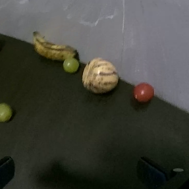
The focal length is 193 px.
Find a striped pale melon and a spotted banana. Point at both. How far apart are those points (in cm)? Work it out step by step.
Striped pale melon: pixel (100, 76), depth ~ 25.7 cm
Spotted banana: pixel (53, 50), depth ~ 33.0 cm
Difference in the image plane ~ 9.6 cm
Depth difference = 33.0 - 25.7 = 7.3 cm
Straight-line distance = sqrt(difference in the image plane**2 + depth difference**2) = sqrt(9.6**2 + 7.3**2) = 12.1 cm
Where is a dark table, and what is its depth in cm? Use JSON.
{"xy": [47, 134], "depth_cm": 26.2}
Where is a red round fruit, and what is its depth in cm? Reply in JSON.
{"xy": [143, 92], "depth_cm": 25.8}
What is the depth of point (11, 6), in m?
0.345
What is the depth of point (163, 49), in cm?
22.1
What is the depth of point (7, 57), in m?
0.383
